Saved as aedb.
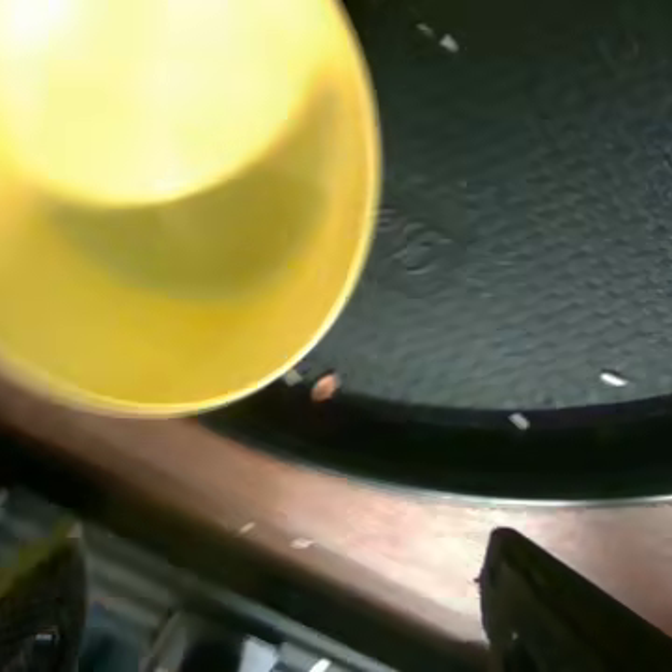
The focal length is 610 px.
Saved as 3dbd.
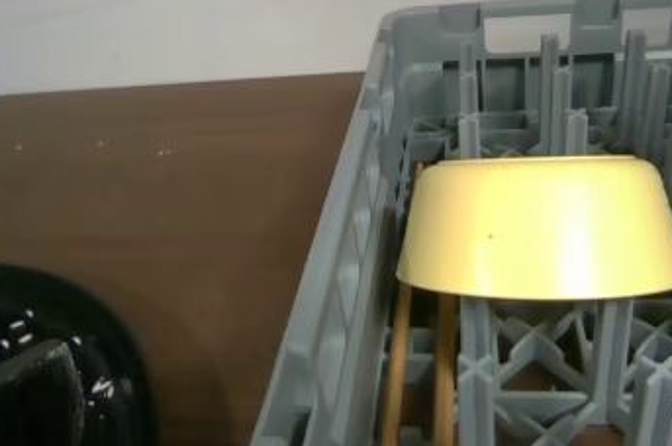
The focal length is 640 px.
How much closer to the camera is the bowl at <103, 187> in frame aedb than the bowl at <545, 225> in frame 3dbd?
3.7cm.
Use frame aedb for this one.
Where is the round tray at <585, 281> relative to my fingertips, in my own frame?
Right: 8.4cm / up: 1.5cm / forward: 8.8cm.
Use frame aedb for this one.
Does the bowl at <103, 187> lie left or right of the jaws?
Left.
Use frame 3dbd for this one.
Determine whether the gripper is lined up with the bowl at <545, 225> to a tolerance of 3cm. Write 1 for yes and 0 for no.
0
